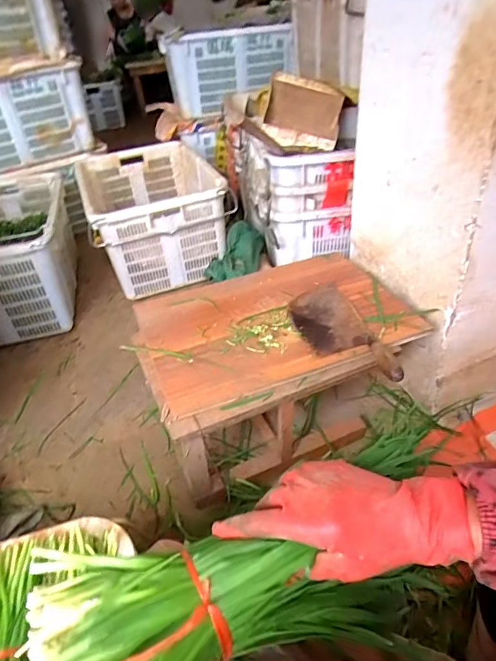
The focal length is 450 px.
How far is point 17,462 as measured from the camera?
107.8cm

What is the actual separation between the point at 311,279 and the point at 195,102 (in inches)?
53.85

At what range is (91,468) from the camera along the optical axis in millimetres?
1049

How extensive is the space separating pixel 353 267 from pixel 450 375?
13.20 inches

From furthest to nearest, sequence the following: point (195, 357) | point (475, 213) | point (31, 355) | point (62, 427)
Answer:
point (31, 355)
point (62, 427)
point (195, 357)
point (475, 213)

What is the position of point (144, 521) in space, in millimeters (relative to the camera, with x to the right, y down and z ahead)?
(-213, 393, 926)

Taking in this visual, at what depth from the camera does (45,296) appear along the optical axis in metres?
1.338

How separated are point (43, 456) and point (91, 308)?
571 millimetres

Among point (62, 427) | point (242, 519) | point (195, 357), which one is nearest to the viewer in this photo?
point (242, 519)

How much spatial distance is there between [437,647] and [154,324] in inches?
30.27

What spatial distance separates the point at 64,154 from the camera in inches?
70.80

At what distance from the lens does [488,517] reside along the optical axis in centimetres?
31.4

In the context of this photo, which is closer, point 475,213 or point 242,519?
point 242,519

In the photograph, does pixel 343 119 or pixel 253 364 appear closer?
pixel 253 364

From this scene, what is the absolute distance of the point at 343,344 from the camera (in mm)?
860

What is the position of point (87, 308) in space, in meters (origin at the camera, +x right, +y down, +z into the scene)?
(-0.543, -0.073, 1.524)

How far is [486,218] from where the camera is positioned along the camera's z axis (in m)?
0.784

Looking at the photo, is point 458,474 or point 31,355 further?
point 31,355

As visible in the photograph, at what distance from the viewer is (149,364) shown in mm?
882

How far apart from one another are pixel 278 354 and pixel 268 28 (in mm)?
1613

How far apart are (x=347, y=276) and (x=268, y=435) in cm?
42.0

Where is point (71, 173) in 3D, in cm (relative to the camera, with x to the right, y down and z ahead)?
(-70.1, -62.2, 178.1)

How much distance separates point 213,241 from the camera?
1.515 metres
